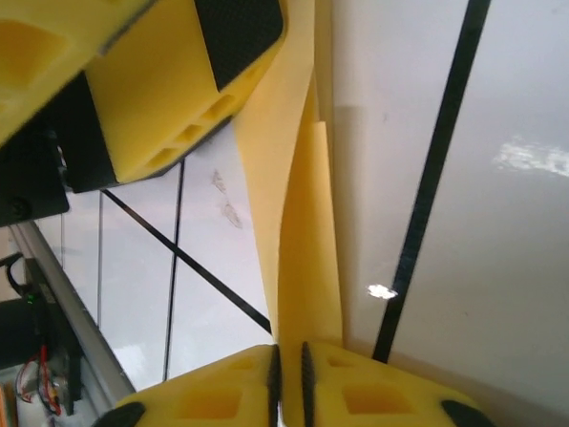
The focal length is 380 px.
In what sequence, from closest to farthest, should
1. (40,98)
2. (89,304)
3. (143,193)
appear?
(40,98), (143,193), (89,304)

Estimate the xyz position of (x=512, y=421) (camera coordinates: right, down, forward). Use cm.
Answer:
(4.0, 3.7, 6.5)

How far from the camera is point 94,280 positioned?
252 millimetres

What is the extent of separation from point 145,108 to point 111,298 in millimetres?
167

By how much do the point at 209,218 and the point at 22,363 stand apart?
0.33m

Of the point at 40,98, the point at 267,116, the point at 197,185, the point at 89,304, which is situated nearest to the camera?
the point at 40,98

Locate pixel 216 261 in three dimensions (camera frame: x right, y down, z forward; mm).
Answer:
(-24, 17, 134)

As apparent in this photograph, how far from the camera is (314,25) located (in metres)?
0.08

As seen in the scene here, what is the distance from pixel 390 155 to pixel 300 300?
0.04m

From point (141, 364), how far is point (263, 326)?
0.385 ft

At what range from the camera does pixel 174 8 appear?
3.62 inches

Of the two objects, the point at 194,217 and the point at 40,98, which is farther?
the point at 194,217

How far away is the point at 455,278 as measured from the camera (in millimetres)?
71

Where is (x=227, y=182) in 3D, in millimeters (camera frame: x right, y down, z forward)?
(-19, -10, 126)

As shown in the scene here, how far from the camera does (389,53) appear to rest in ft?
0.26

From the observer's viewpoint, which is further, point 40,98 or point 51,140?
point 51,140

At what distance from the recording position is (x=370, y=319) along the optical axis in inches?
3.39

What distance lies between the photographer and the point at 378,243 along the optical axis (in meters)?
0.08

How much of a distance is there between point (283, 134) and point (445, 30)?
41 mm

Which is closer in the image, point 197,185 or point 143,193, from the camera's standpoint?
point 197,185

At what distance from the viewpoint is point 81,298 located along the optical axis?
28.6 cm

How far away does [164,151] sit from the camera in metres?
0.11
